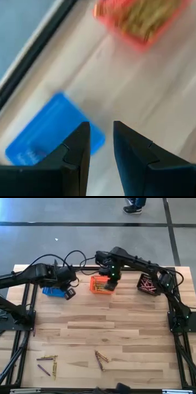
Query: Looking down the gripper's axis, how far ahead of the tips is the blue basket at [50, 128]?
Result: 21.2 cm.
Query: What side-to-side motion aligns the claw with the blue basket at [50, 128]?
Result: 8.3 cm left.
